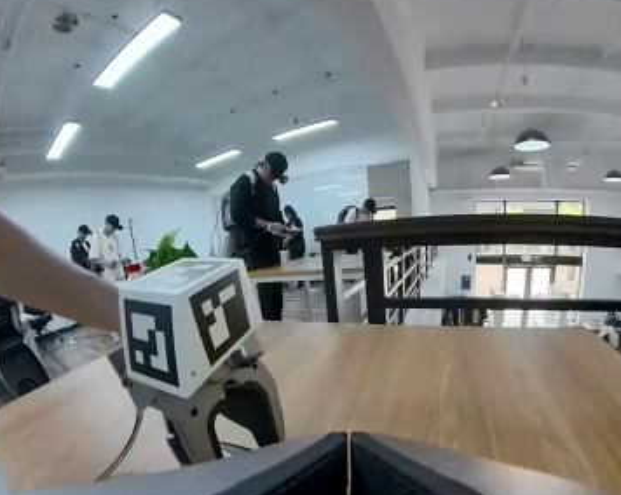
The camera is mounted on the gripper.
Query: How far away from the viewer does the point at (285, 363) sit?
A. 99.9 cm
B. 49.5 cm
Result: B
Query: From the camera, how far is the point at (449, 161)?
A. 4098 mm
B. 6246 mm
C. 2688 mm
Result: B
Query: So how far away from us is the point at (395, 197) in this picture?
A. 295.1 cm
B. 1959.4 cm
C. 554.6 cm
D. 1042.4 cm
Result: C
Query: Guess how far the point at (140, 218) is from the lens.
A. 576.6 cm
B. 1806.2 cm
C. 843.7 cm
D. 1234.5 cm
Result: A
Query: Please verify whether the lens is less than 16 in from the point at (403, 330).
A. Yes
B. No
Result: B
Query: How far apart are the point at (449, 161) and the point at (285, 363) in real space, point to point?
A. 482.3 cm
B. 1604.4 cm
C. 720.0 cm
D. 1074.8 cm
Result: C
